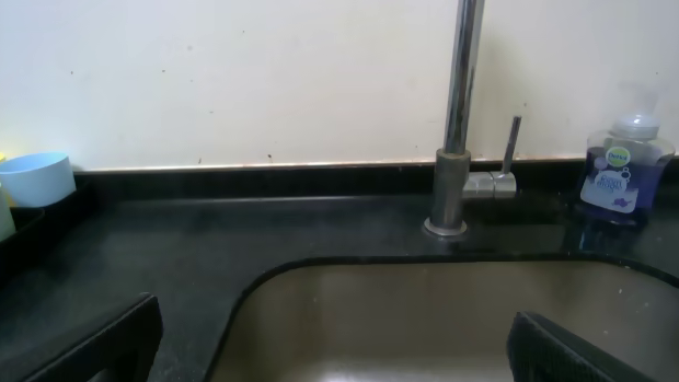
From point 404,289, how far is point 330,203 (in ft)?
0.55

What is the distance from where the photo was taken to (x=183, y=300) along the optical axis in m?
0.33

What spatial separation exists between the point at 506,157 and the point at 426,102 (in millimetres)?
122

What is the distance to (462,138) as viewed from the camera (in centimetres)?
38.0

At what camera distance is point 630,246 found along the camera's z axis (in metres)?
0.38

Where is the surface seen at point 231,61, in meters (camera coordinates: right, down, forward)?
(-0.134, -0.161, 0.445)

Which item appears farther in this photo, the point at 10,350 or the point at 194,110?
the point at 194,110

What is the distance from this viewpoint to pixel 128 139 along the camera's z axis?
489 mm

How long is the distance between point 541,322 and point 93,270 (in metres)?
0.43

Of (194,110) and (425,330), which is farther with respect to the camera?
(194,110)

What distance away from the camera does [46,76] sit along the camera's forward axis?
455 mm

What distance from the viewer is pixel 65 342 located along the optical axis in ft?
0.23

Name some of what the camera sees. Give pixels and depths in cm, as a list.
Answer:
- soap bottle (623, 172): 42.1 cm
- blue cup (35, 176): 42.8 cm

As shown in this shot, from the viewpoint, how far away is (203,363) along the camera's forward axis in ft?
0.87

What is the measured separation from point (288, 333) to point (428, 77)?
0.34 m

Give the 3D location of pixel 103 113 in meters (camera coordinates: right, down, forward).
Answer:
(-0.317, -0.104, 0.475)

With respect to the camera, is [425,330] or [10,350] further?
[425,330]

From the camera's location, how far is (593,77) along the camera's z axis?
45.1cm
